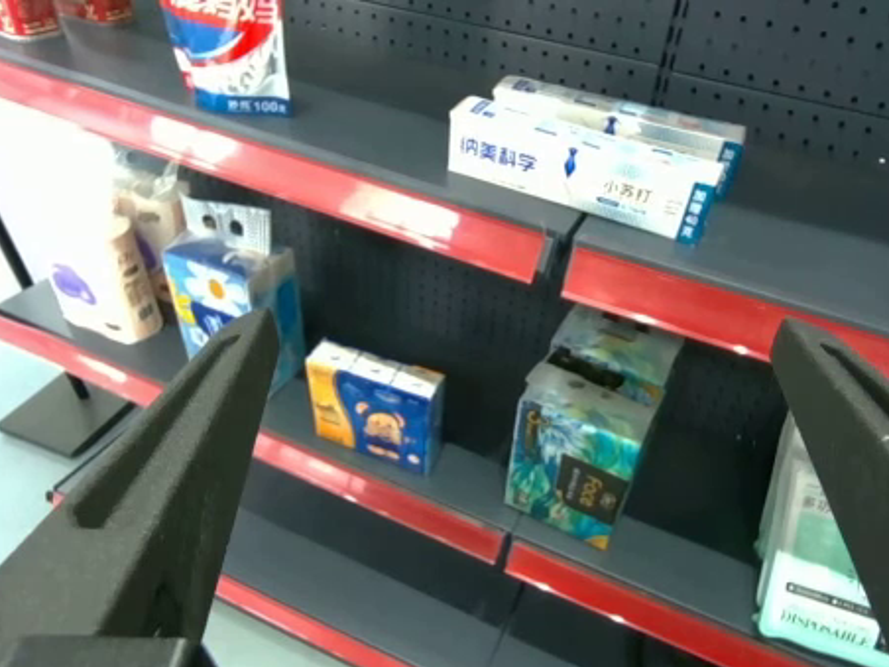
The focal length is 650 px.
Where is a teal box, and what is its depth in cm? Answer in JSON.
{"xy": [581, 433], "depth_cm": 65.6}
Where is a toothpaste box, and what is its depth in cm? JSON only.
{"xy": [636, 183], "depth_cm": 49.8}
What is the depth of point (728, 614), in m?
0.71
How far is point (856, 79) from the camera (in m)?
0.61
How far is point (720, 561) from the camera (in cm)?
76.6
